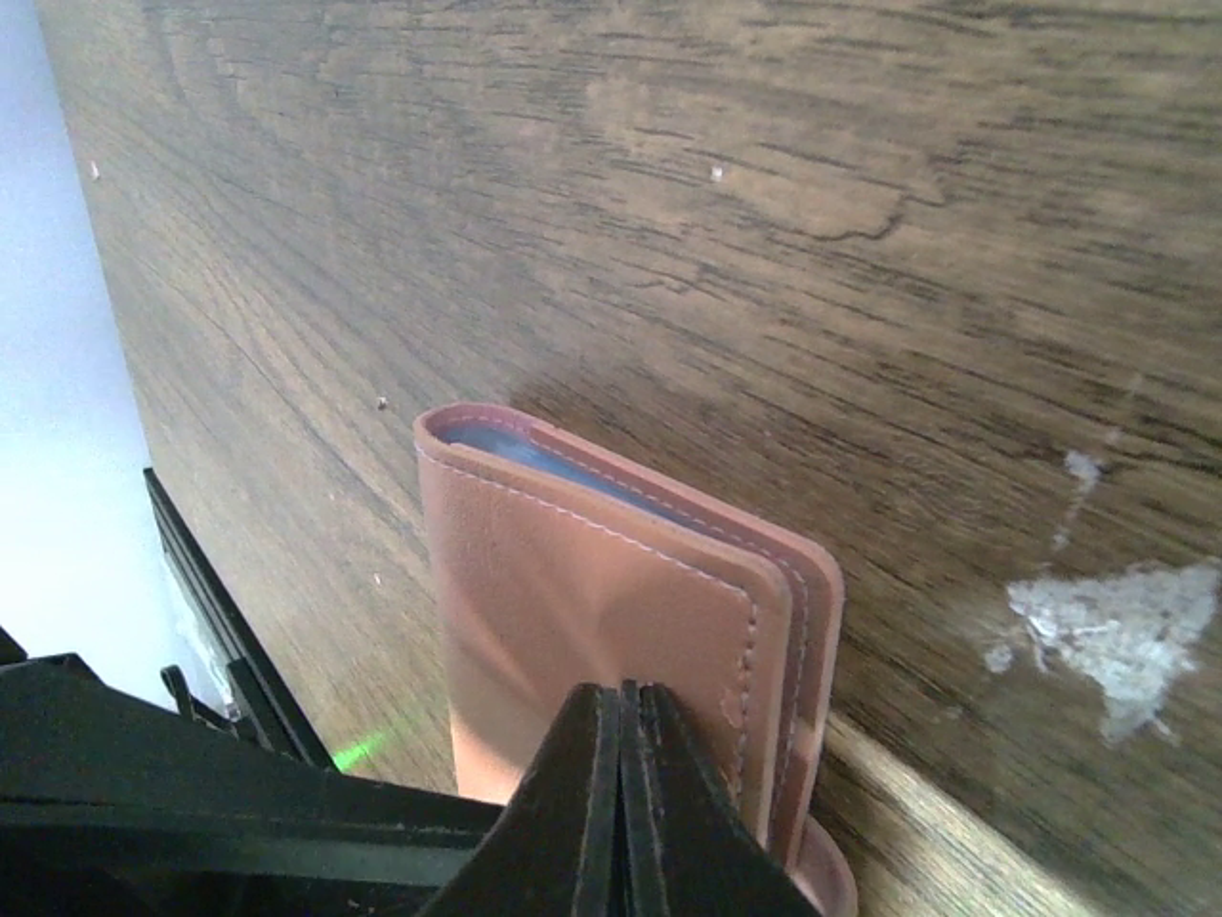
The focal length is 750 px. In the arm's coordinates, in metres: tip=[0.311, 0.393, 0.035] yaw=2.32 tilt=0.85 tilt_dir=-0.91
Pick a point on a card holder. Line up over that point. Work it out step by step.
Card holder: at (587, 568)
Going straight down, the gripper lands at: (632, 719)
Error right in the image ≈ -0.009 m
Error up in the image ≈ 0.018 m
Image right, in the arm's axes = (cos(yaw), sin(yaw)) = (cos(2.32), sin(2.32)) = (-0.681, 0.732)
Image up, in the arm's axes = (-sin(yaw), cos(yaw)) = (-0.732, -0.681)
Move = error right * image right + error up * image up = -0.009 * (-0.681, 0.732) + 0.018 * (-0.732, -0.681) = (-0.007, -0.019) m
Goal = tip + move = (0.311, 0.393) + (-0.007, -0.019) = (0.304, 0.374) m
Length of the move = sqrt((-0.007)^2 + (-0.019)^2) = 0.02025 m
Lined up to begin with (within 0.02 m)? 0.02025 >= 0.02, so no
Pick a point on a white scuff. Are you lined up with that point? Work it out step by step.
White scuff: at (1127, 629)
Going straight down, the gripper lands at: (632, 719)
Error right in the image ≈ 0.045 m
Error up in the image ≈ 0.029 m
Image right, in the arm's axes = (cos(yaw), sin(yaw)) = (cos(2.32), sin(2.32)) = (-0.681, 0.732)
Image up, in the arm's axes = (-sin(yaw), cos(yaw)) = (-0.732, -0.681)
Move = error right * image right + error up * image up = 0.045 * (-0.681, 0.732) + 0.029 * (-0.732, -0.681) = (-0.052, 0.013) m
Goal = tip + move = (0.311, 0.393) + (-0.052, 0.013) = (0.259, 0.406) m
Length of the move = sqrt((-0.052)^2 + 0.013^2) = 0.054 m
Lined up (within 0.02 m)? 0.054 >= 0.02, so no
